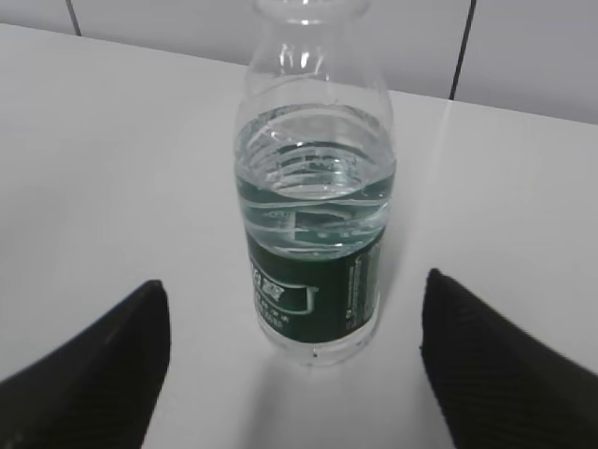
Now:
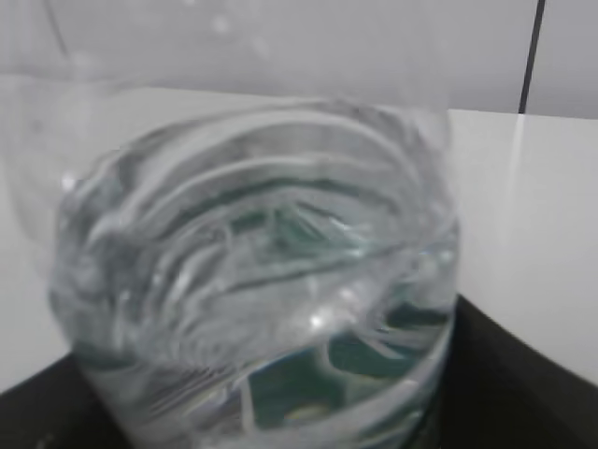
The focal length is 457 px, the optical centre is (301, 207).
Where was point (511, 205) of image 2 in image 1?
[434, 164]
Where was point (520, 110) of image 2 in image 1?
[451, 95]
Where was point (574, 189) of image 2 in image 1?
[475, 155]
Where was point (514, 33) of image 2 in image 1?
[450, 38]
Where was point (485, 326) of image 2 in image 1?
on the gripper
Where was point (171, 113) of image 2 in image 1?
[179, 75]
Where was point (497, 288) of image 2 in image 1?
[418, 214]
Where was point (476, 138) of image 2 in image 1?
[417, 115]
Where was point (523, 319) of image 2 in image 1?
[431, 231]
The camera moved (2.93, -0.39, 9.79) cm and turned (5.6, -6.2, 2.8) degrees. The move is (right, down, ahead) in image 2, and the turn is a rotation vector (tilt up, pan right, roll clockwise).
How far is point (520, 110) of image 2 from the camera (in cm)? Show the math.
Same point in image 1: (451, 95)
Lens distortion: small
Without the rotation = (451, 95) rotated by (-5.6, 6.2, -2.8) degrees = (500, 129)
Disparity in x = 500 - 520 = -20 px
Pixels from centre = 500 - 301 = 199 px
Depth = (focal length × move right - pixels from centre × move ahead) / disparity = (457 × 2.93 - 199 × 9.79) / (-20) = (1339.01 - 1948.21) / (-20) = -609.2 / (-20) = 30.5 cm
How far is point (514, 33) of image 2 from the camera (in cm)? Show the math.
Same point in image 1: (450, 38)
Lens distortion: small
Without the rotation = (450, 38) rotated by (-5.6, 6.2, -2.8) degrees = (494, 73)
Disparity in y = 73 - 33 = 40 px
Pixels from centre = 73 - 207 = -134 px
Depth = (focal length × move down - pixels from centre × move ahead) / disparity = (457 × (-0.39) - (-134) × 9.79) / 40 = (-178.23 - (-1311.86)) / 40 = 1133.63 / 40 = 28.3 cm
